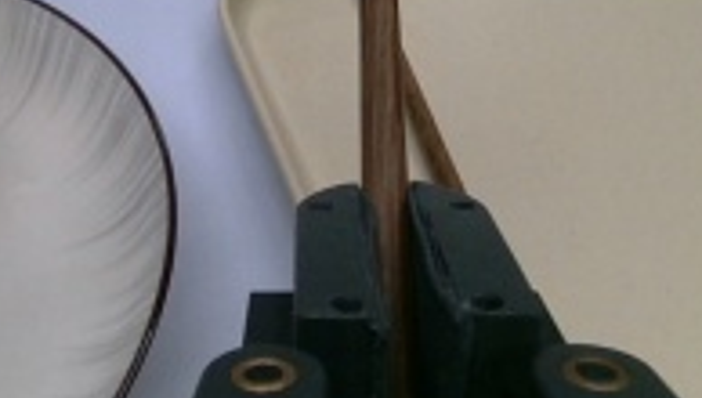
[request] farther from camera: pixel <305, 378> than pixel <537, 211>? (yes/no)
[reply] No.
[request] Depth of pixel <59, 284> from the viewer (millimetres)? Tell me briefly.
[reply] 172 millimetres, roughly.
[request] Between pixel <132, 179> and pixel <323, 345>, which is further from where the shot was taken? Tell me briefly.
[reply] Pixel <132, 179>, it's more distant.
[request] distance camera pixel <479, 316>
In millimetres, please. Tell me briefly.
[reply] The camera is 76 millimetres from pixel <479, 316>.
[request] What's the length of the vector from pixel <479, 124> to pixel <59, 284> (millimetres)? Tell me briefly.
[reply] approx 119 millimetres
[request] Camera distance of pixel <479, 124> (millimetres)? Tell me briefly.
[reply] 222 millimetres from the camera.
